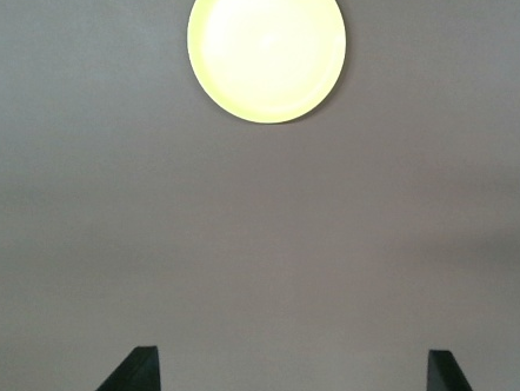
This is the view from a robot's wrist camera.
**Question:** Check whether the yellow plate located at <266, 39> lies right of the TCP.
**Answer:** No.

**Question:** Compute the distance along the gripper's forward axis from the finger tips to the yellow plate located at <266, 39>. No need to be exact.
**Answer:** Around 0.40 m.

